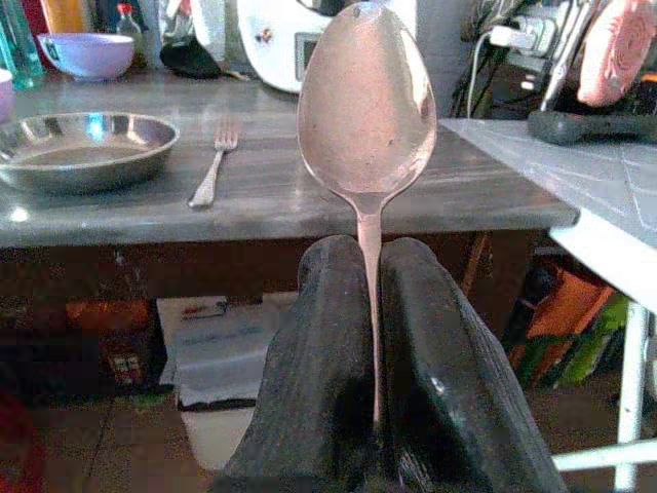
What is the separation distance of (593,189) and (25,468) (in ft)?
3.342

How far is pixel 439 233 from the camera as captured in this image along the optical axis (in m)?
0.350

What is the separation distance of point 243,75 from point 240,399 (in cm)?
60.7

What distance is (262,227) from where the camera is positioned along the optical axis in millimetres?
313

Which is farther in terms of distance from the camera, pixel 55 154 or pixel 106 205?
pixel 55 154

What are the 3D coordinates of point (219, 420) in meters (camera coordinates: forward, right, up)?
(0.787, -0.210, -0.341)

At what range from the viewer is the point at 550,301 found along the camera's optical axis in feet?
2.941

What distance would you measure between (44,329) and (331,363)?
1.048 m

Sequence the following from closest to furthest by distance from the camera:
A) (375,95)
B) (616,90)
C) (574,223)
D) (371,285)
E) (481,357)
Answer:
(481,357) → (371,285) → (375,95) → (574,223) → (616,90)

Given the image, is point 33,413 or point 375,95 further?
point 33,413

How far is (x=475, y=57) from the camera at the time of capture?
717 millimetres

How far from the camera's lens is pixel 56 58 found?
2.107ft

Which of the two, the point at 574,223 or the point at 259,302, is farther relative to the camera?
the point at 259,302

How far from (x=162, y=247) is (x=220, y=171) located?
0.328 feet

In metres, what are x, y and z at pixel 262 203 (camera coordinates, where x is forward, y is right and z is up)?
(0.331, -0.054, 0.029)

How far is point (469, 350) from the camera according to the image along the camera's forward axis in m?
0.062

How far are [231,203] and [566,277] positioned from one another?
0.800 metres

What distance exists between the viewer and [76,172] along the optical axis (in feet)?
0.977

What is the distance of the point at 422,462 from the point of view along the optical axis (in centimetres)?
6.3

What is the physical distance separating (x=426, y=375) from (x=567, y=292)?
965mm

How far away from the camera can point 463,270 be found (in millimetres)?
399

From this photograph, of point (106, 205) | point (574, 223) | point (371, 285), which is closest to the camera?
point (371, 285)

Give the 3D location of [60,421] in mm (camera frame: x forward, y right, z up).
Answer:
(918, -597, -400)
